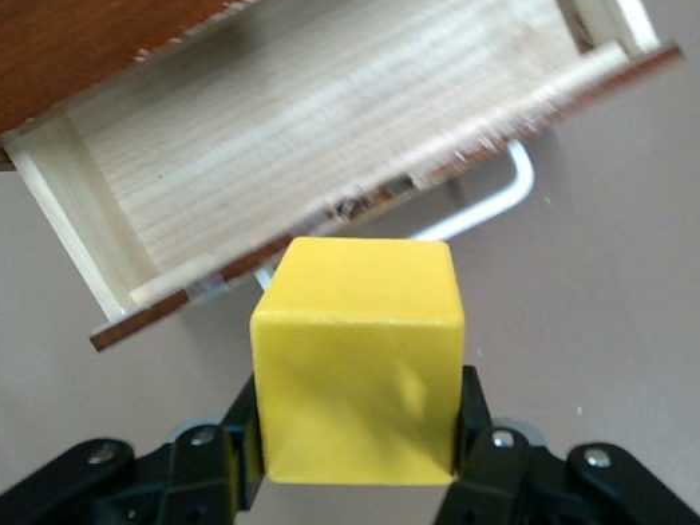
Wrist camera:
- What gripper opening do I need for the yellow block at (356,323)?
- 1.9 inches
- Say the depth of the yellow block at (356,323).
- 4.8 inches
